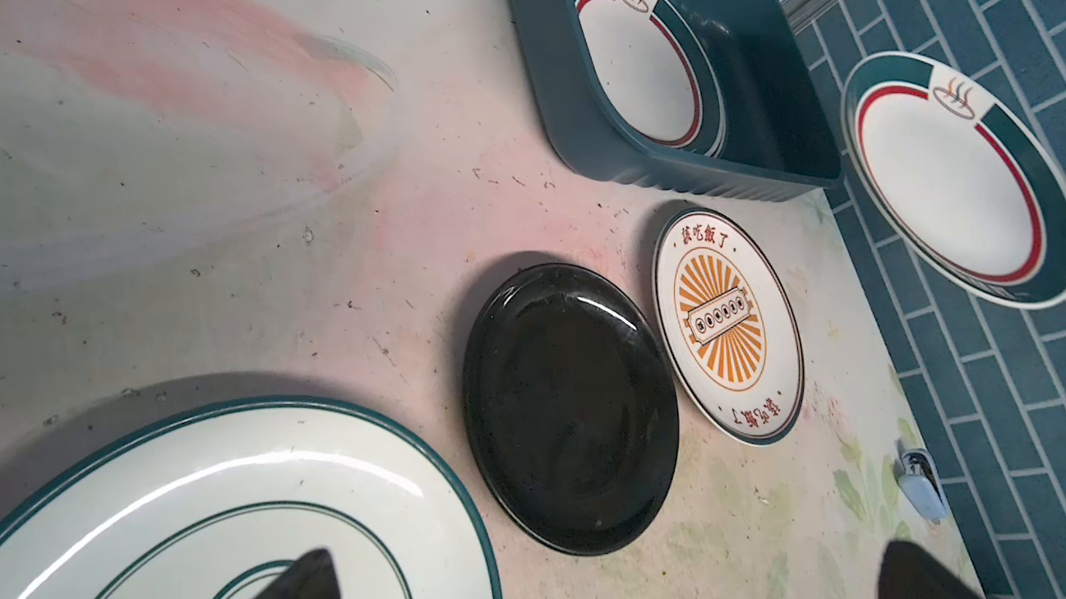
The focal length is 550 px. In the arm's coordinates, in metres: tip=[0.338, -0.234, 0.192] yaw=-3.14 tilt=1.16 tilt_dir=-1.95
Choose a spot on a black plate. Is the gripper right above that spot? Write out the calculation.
Black plate: at (570, 397)
Where the gripper would land: (290, 597)
Offset right in the image ≈ 0.121 m
Offset up in the image ≈ 0.094 m
Image right, in the arm's axes = (cos(yaw), sin(yaw)) = (cos(-3.14), sin(-3.14)) = (-1.000, -0.002)
Image up, in the arm's axes = (-sin(yaw), cos(yaw)) = (0.002, -1.000)
Move = offset right · image right + offset up · image up = 0.121 · (-1.000, -0.002) + 0.094 · (0.002, -1.000) = (-0.121, -0.094) m
Goal = tip + move = (0.338, -0.234) + (-0.121, -0.094) = (0.217, -0.328) m
Distance to move = √((-0.121)² + (-0.094)²) = 0.153 m
Lined up (within 0.02 m)? 0.153 ≥ 0.02, so no
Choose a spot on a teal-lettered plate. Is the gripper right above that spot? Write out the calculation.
Teal-lettered plate: at (959, 174)
Where the gripper would land: (290, 597)
Offset right in the image ≈ 0.298 m
Offset up in the image ≈ 0.225 m
Image right, in the arm's axes = (cos(yaw), sin(yaw)) = (cos(-3.14), sin(-3.14)) = (-1.000, -0.002)
Image up, in the arm's axes = (-sin(yaw), cos(yaw)) = (0.002, -1.000)
Move = offset right · image right + offset up · image up = 0.298 · (-1.000, -0.002) + 0.225 · (0.002, -1.000) = (-0.298, -0.226) m
Goal = tip + move = (0.338, -0.234) + (-0.298, -0.226) = (0.040, -0.460) m
Distance to move = √((-0.298)² + (-0.226)²) = 0.374 m
Lined up (within 0.02 m)? 0.374 ≥ 0.02, so no
